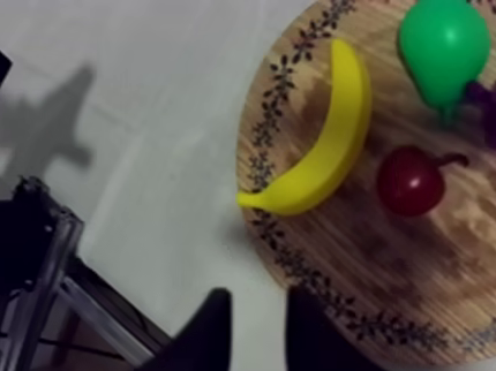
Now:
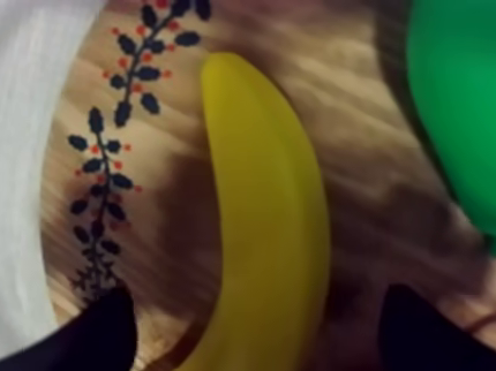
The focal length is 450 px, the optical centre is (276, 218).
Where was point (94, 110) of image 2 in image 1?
[284, 56]
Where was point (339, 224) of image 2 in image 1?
[378, 111]
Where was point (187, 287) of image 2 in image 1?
[308, 135]
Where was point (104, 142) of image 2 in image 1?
[286, 69]
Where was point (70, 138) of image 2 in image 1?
[271, 65]
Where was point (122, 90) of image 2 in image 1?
[298, 50]
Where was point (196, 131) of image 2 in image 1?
[325, 69]
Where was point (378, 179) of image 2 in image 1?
[395, 94]
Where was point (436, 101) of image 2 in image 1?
[404, 41]
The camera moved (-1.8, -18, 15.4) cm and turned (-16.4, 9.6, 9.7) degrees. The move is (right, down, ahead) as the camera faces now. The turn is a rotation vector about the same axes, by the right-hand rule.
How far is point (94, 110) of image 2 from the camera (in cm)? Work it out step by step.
Same point in image 1: (284, 56)
Lens distortion: too large to triangulate
Depth by eye ≈ 13.3 cm
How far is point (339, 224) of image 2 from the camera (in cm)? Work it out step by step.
Same point in image 1: (378, 111)
Lens distortion: small
With the camera's turn undone = (378, 111) rotated by (16.4, -9.6, -9.7) degrees = (275, -46)
Parallax in y = -46 − 224 = -270 px
Pixels from centre = -46 − 218 = -264 px
Depth = (focal length × move down − pixels from centre × move ahead) ÷ parallax = (450 × (-18) − (-264) × 15.4) ÷ (-270) = (-8100 − (-4065.6)) ÷ (-270) = -4034.4 ÷ (-270) = 14.9 cm
